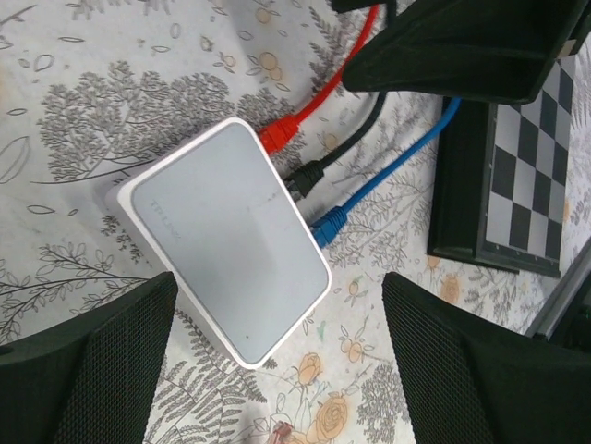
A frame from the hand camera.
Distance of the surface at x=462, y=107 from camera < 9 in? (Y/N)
N

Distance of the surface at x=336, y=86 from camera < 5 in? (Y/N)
N

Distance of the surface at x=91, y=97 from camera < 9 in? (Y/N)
Y

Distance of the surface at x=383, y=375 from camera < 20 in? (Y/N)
Y

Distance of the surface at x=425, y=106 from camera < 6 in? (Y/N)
N

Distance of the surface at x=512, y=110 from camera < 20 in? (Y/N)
Y

